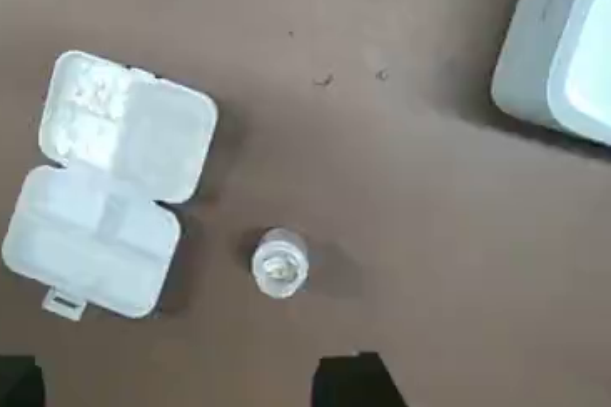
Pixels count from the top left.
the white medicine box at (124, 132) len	16.5 centimetres
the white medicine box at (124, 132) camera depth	41.4 centimetres
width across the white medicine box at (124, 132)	9.9 centimetres
